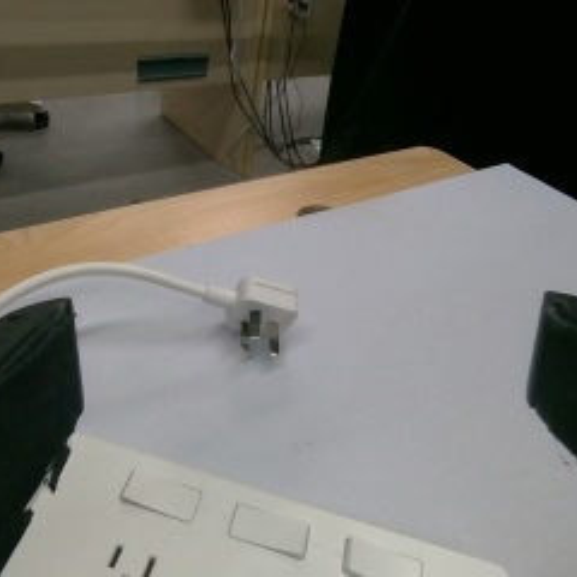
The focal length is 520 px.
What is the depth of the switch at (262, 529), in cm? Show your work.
Real size ~ 2.8 cm
Endpoints: (234, 521), (306, 542)
Size in the image = sqrt((306 - 234)**2 + (542 - 521)**2) = 75 px
Depth = focal length * real size / size in the image = 520 * 2.8 / 75 = 19.4 cm
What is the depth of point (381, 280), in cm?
37.4
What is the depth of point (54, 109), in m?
2.064
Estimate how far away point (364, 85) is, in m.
1.334
